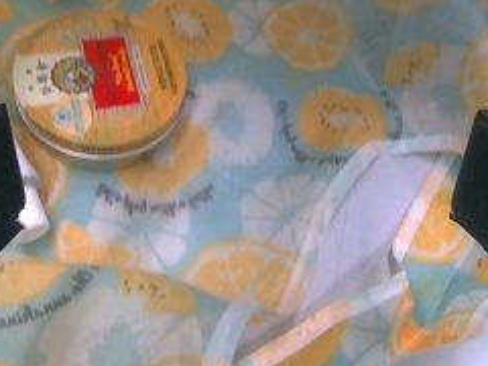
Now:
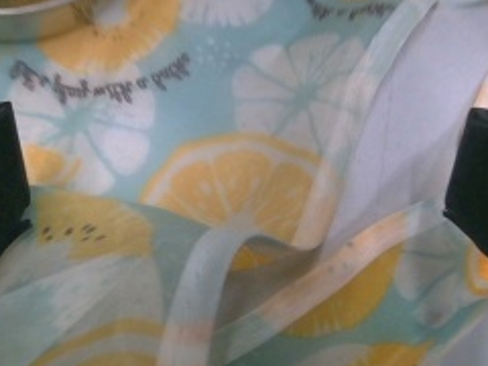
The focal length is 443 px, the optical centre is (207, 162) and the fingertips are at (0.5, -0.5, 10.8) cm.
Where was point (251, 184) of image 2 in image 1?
[252, 274]
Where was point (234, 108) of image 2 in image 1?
[242, 222]
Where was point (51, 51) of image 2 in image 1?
[123, 178]
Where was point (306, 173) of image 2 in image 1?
[287, 267]
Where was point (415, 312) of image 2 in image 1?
out of view
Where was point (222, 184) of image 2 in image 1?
[233, 273]
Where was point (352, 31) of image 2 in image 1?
[320, 173]
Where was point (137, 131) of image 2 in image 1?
[178, 236]
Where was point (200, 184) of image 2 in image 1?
[219, 272]
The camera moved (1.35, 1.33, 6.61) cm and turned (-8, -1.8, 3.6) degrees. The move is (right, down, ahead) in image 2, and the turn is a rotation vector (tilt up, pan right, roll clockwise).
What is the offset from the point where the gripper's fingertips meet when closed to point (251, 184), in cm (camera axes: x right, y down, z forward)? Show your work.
In image 1: (252, 274)
Lens distortion: small
Corrected for the turn = (252, 274) rotated by (8, 1.8, -3.6) degrees = (270, 207)
Shift in y = 207 - 184 = 23 px
Pixels from centre = 207 - 162 = 45 px
Depth = (focal length * move down - pixels from centre * move ahead) / shift = (443 * 1.33 - 45 * 6.61) / 23 = (589.19 - 297.45) / 23 = 291.74 / 23 = 12.7 cm
Right of the camera = (x - centre x) * depth / focal length = (251 - 207) * 12.7 / 443 = 1.3 cm
Down from the camera = (y - centre y) * depth / focal length = (184 - 162) * 12.7 / 443 = 0.6 cm
From the fingertips = (right, down, depth) - fingertips = (1.3, 0.6, 12.7) - (0.5, -0.5, 10.8) = (0.8, 1.1, 1.9) cm
Between the fingers? no
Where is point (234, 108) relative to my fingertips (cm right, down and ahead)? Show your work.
In image 1: (242, 222)
Lens distortion: small
Corrected for the turn = (242, 222) rotated by (8, 1.8, -3.6) degrees = (257, 157)
Shift in y = 157 - 108 = 49 px
Pixels from centre = 157 - 162 = -5 px
Depth = (focal length * move down - pixels from centre * move ahead) / shift = (443 * 1.33 - (-5) * 6.61) / 49 = (589.19 - (-33.05)) / 49 = 622.24 / 49 = 12.7 cm
Right of the camera = (x - centre x) * depth / focal length = (234 - 207) * 12.7 / 443 = 0.8 cm
Down from the camera = (y - centre y) * depth / focal length = (108 - 162) * 12.7 / 443 = -1.5 cm
From the fingertips = (right, down, depth) - fingertips = (0.8, -1.5, 12.7) - (0.5, -0.5, 10.8) = (0.3, -1.0, 1.9) cm
Between the fingers? no
